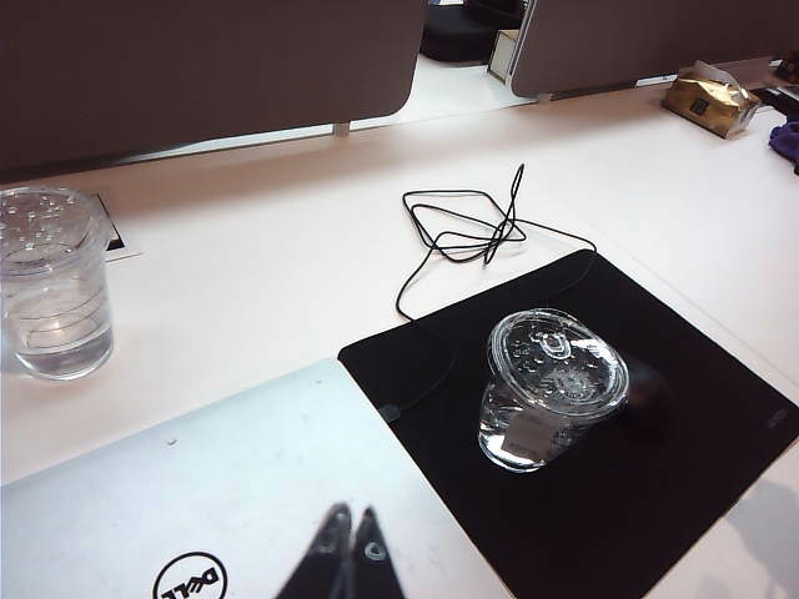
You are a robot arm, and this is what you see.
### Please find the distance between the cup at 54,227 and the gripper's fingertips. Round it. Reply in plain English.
Measured from the fingertips, the cup at 54,227 is 0.37 m away.

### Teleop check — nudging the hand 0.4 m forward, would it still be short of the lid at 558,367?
No.

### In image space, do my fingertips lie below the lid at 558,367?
Yes.

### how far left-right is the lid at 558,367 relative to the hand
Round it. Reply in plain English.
Measured left/right from the fingertips, the lid at 558,367 sits 0.11 m to the right.

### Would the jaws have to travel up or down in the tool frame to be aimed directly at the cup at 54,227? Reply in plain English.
For pointing at the cup at 54,227, the required vertical shift in the gripper's own frame is down.

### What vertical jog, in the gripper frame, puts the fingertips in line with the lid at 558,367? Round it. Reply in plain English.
For the arm to point straight at the lid at 558,367, its up/down shift in gripper coordinates is 0.15 m down.

